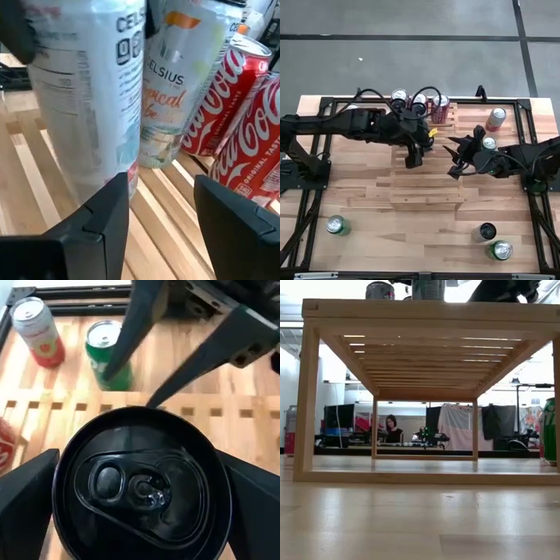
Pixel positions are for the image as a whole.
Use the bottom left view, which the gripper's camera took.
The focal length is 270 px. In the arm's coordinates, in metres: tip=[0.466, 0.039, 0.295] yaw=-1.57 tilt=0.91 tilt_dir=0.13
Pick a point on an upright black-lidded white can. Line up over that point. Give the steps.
Upright black-lidded white can: at (141, 486)
Going straight down, the gripper lands at: (133, 461)
Gap right in the image ~ 0.003 m
Gap up in the image ~ -0.016 m
Image right, in the arm's axes = (cos(yaw), sin(yaw)) = (cos(-1.57), sin(-1.57)) = (0.001, -1.000)
Image up, in the arm's axes = (-sin(yaw), cos(yaw)) = (1.000, 0.001)
Move = gap right * image right + gap up * image up = 0.003 * (0.001, -1.000) + (-0.016) * (1.000, 0.001) = (-0.016, -0.003) m
New position = tip + move = (0.466, 0.039) + (-0.016, -0.003) = (0.450, 0.036) m
Length of the move = sqrt((-0.016)**2 + (-0.003)**2) = 0.016 m
Already lined up (within 0.02 m)? 0.016 < 0.02, so yes
